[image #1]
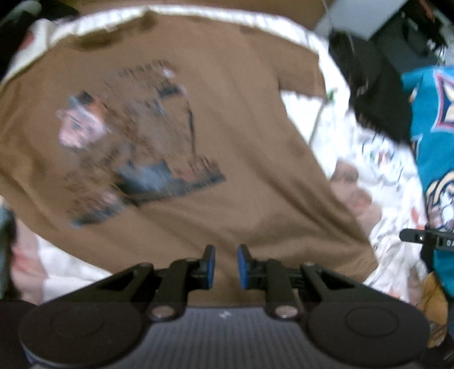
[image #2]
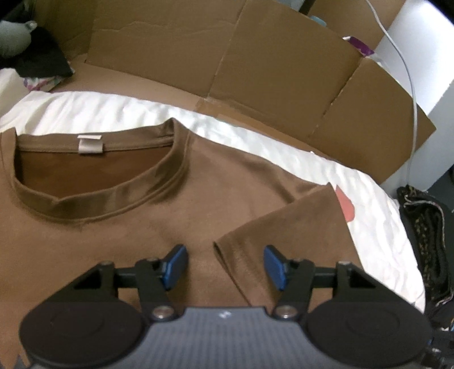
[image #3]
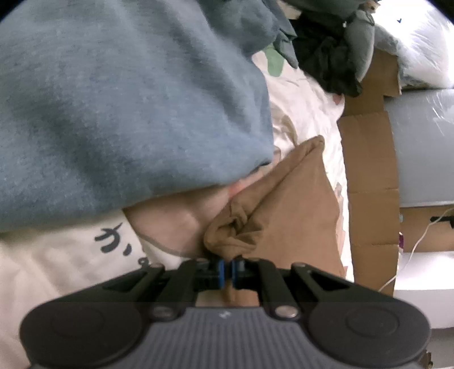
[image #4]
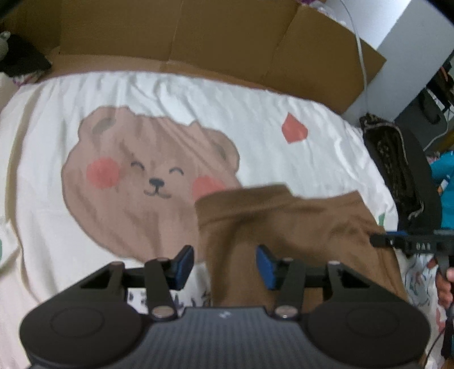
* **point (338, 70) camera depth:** 0.34 meters
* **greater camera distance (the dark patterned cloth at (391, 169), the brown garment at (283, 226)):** the dark patterned cloth
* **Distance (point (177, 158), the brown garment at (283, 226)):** 0.13 meters
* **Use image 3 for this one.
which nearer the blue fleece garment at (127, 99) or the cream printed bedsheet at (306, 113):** the blue fleece garment
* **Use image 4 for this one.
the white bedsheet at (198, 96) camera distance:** 0.29 meters
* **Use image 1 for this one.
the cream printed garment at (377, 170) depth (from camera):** 0.37 meters
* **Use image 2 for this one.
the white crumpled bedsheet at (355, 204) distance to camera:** 0.30 meters
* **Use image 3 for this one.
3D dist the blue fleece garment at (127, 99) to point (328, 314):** 0.11 meters
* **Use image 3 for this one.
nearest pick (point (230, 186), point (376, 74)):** point (230, 186)
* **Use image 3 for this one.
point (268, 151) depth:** 0.19 meters
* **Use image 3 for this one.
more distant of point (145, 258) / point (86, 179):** point (145, 258)
